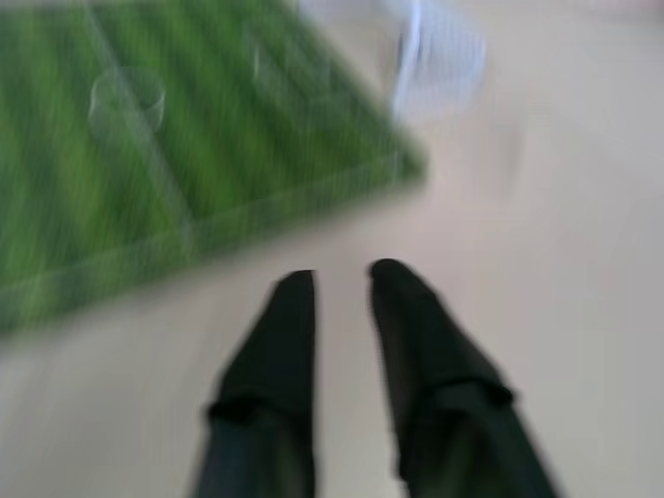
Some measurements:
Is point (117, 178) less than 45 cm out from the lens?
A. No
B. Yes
B.
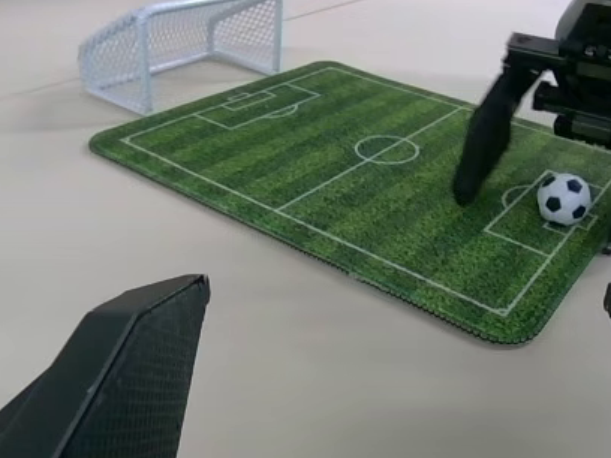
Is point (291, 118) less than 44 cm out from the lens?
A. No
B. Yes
B.
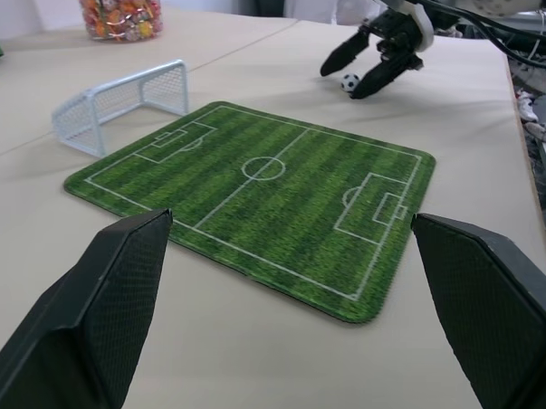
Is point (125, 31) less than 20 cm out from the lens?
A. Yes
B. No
B.
